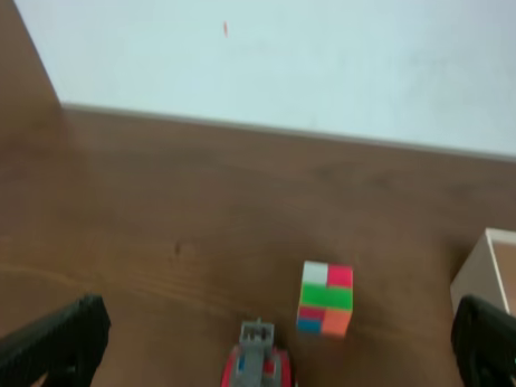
<question>The coloured cube at (327, 279) — left of the gripper or not? Yes or no?</question>
<answer>no</answer>
<question>How far does the hand need to go straight ahead to be even with the coloured cube at (327, 279)?</question>
<answer>21.1 cm</answer>
